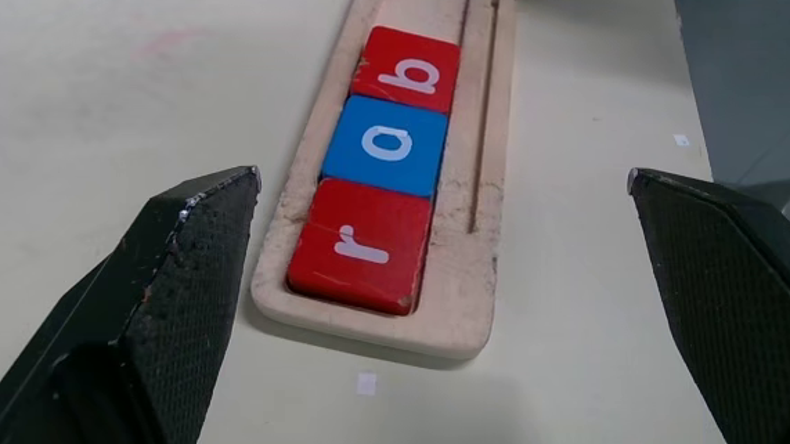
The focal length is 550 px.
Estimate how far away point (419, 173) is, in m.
0.148
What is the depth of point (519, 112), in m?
0.181
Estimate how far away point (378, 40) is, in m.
0.179
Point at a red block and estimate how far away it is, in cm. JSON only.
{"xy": [360, 252], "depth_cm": 13.1}
